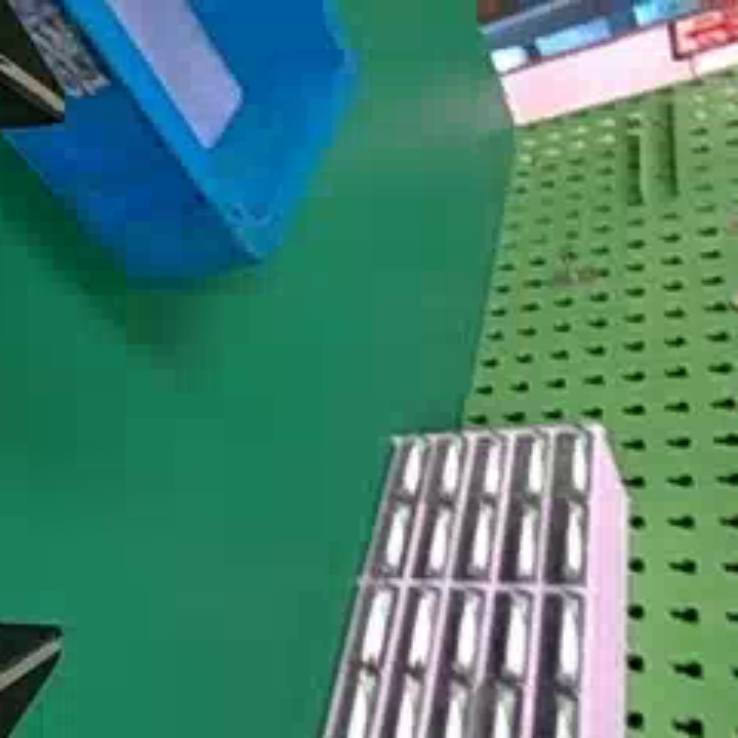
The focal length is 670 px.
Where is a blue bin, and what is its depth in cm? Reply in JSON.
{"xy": [182, 198], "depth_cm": 37.0}
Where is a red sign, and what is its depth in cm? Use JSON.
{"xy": [693, 32], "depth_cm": 146.5}
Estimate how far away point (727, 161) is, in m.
1.002
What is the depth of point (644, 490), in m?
0.730
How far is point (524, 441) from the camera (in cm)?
66.0
